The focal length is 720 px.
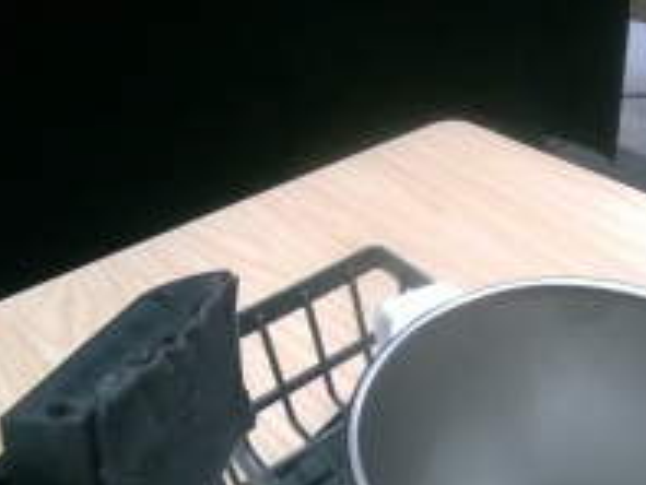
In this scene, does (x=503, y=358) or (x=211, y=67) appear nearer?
(x=503, y=358)

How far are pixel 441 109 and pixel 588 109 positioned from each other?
0.382 metres

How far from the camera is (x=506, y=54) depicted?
1297 millimetres

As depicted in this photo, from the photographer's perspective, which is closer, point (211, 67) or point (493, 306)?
point (493, 306)

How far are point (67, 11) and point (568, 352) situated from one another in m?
0.778

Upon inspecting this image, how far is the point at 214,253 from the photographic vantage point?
501 mm

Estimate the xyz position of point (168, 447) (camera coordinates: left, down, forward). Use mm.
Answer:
(16, 22, 79)

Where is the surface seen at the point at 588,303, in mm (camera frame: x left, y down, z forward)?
(-65, 15, 167)

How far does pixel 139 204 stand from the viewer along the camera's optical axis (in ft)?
3.168

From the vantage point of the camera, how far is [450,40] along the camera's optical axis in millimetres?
1187

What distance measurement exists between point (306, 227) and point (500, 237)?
137mm

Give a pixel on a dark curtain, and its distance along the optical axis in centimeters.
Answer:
[162, 63], 91.0 centimeters

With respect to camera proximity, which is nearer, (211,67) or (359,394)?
(359,394)

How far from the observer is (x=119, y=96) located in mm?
892

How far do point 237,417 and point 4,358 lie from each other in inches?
15.34

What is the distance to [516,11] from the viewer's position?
127.9 centimetres

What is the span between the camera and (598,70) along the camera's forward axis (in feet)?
4.437

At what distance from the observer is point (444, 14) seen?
115.7 cm

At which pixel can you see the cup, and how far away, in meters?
(565,470), 0.186 meters
